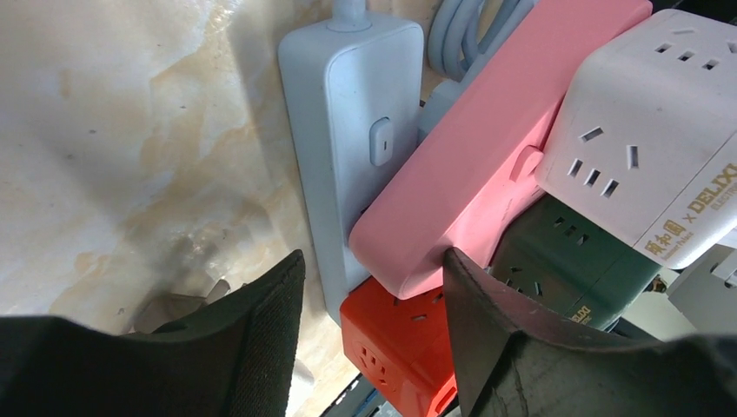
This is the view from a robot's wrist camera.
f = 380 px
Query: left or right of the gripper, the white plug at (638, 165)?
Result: Right.
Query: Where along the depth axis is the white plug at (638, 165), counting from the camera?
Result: 11.1 centimetres.
